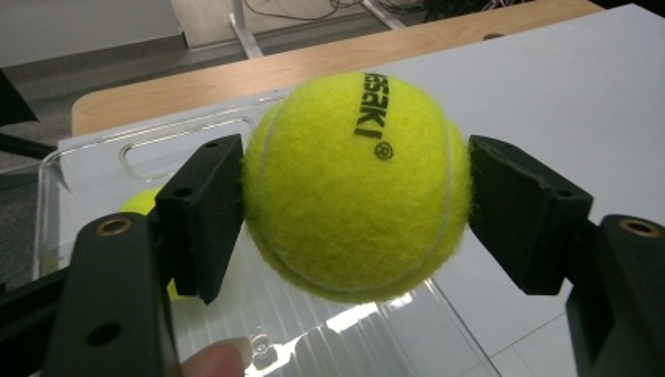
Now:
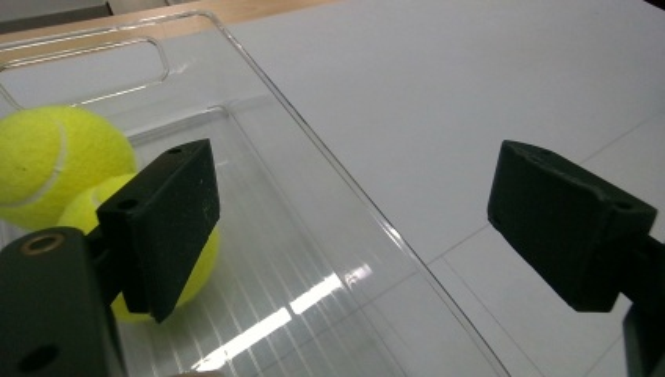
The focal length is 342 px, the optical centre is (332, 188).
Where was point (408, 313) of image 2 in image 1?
out of view
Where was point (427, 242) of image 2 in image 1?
[496, 329]
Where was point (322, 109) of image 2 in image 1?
hidden
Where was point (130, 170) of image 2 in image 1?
hidden
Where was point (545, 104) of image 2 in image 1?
[624, 177]
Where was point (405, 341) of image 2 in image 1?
out of view
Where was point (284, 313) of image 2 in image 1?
out of view
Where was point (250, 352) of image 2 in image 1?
out of view
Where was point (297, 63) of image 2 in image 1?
hidden
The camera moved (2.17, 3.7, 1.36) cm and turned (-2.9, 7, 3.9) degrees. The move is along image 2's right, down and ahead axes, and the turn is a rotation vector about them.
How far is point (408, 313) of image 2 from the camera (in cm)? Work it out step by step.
Same point in image 1: out of view, so can't triangulate
Estimated depth ≈ 18.9 cm
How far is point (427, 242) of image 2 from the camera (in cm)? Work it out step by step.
Same point in image 1: (496, 329)
Lens distortion: small
Without the rotation = (496, 329) rotated by (2.9, -7, -3.9) degrees = (453, 294)
Parallax in y = 294 - 242 = 52 px
Pixels from centre = 294 - 188 = 106 px
Depth = (focal length × move down - pixels from centre × move ahead) / parallax = (342 × 3.7 - 106 × 1.36) / 52 = (1265.4 - 144.16) / 52 = 1121.24 / 52 = 21.6 cm
